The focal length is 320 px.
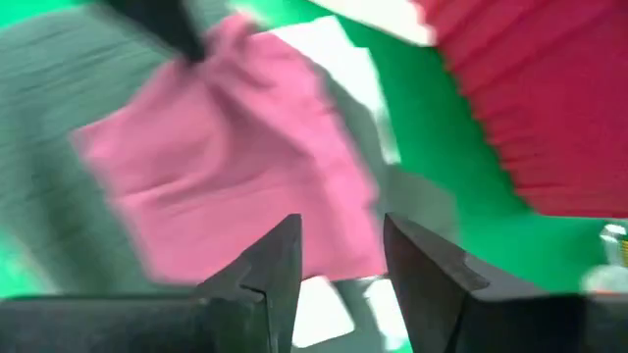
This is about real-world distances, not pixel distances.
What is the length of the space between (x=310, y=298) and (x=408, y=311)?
4.74 inches

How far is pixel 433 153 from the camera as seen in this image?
0.35 m

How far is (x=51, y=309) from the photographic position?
35 mm

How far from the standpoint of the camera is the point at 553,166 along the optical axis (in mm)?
301

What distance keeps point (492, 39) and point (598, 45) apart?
3.55 inches

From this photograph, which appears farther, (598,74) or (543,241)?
(543,241)

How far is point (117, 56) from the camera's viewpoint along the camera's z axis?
0.19 metres

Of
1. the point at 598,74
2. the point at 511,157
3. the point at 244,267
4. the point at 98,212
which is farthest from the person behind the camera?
the point at 511,157

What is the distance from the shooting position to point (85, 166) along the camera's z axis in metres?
0.17

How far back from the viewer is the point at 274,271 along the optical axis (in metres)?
0.07

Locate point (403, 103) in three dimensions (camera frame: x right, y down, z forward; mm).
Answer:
(102, -81, 354)

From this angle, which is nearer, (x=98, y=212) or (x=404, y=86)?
(x=98, y=212)

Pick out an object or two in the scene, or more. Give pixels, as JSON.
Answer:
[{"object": "cloth", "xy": [226, 168]}]

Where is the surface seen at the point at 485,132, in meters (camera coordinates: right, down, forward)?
(0.201, -0.050, 0.366)

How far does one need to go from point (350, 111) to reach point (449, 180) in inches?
8.01

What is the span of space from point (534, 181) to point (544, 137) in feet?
0.20

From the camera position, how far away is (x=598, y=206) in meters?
0.28

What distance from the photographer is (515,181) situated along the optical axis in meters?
0.36
